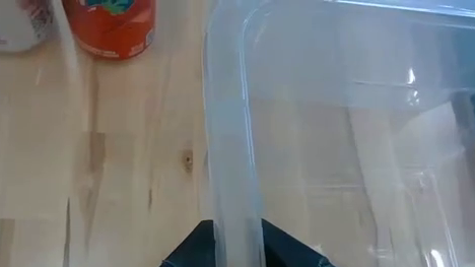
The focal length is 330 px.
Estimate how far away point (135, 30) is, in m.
0.232
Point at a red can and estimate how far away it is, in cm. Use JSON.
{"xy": [112, 23], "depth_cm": 21.7}
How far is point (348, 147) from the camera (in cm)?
28.0
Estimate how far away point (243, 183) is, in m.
0.096
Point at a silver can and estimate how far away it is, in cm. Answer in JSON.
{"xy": [8, 25], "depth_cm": 21.9}
